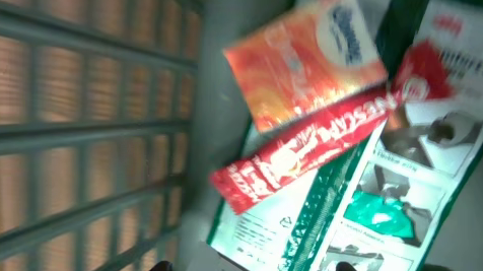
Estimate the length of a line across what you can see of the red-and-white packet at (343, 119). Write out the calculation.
True span ≈ 14.7 cm
Opposite edges: (219, 190), (441, 65)
Apparent span = sqrt((441 - 219)^2 + (190 - 65)^2) = 255 px
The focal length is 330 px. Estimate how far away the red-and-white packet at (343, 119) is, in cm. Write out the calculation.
Distance from the camera = focal length * true span / apparent span = 330 * 14.7 / 255 = 19.0 cm
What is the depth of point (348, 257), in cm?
21.1
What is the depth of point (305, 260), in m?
0.217
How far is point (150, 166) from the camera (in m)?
0.181
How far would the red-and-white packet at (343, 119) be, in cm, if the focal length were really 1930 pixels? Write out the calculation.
Distance from the camera = focal length * true span / apparent span = 1930 * 14.7 / 255 = 111.3 cm
